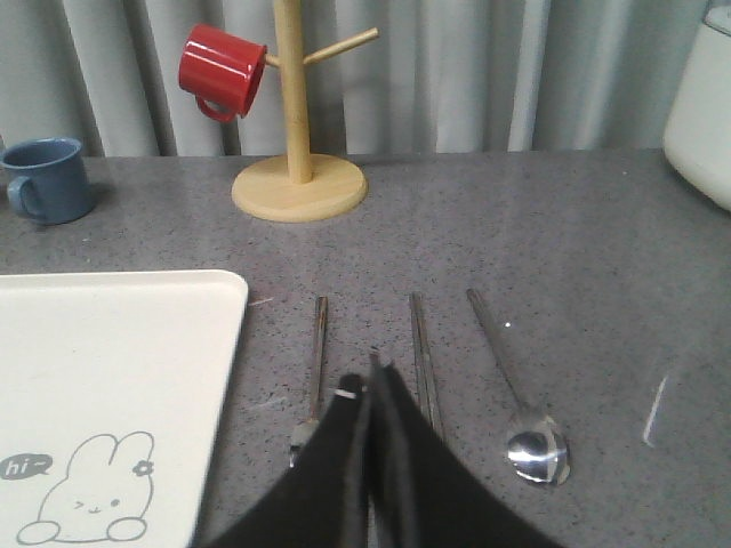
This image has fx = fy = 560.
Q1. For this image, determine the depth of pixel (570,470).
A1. 32.9 cm

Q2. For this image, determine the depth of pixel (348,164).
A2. 65.5 cm

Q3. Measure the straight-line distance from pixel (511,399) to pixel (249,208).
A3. 33.3 cm

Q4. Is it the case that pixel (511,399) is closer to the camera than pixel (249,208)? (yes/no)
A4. Yes

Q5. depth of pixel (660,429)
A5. 35.2 cm

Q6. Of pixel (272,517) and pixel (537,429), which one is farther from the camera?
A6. Pixel (537,429)

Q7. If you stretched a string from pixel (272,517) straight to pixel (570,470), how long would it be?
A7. 30.7 cm

